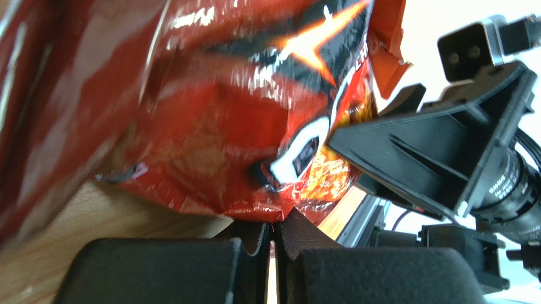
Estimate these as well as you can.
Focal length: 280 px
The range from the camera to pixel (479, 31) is 19.9 cm.
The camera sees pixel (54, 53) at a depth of 6.6 cm.
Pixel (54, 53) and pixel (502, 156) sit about 21.2 cm from each other.
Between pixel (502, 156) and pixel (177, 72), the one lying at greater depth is pixel (502, 156).
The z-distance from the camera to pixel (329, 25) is 9.2 cm.
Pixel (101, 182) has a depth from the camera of 8.3 cm.
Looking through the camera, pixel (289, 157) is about 8.9 cm away.
